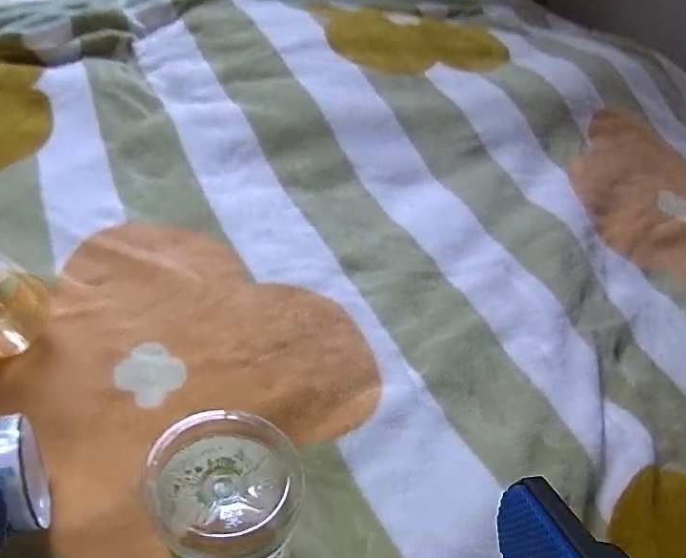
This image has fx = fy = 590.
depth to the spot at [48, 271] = 40.2 centimetres
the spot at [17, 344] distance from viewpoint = 33.9 centimetres
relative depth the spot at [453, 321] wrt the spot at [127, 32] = -22.0 centimetres
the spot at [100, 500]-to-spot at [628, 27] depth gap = 77.6 centimetres
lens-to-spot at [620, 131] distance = 64.3 centimetres
